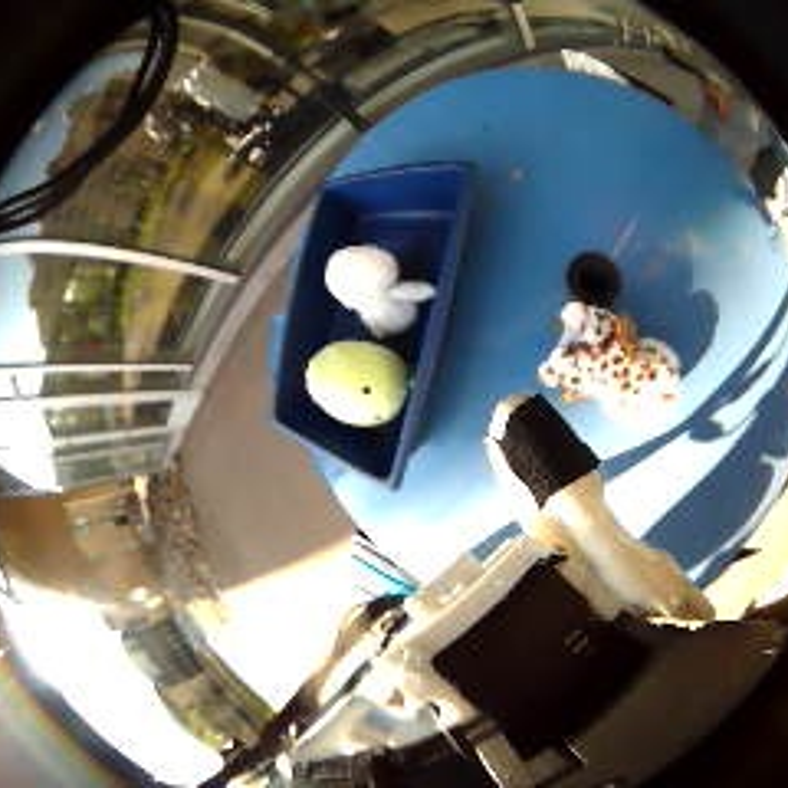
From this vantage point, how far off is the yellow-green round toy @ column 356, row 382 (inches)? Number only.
11.0

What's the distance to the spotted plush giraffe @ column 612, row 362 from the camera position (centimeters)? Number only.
18.2

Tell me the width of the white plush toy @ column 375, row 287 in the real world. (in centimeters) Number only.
7.8

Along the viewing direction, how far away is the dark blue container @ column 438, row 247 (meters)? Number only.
0.324

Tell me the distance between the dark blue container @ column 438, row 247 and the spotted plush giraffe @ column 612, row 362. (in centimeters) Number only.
26.5

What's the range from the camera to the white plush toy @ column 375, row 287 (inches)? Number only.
10.5

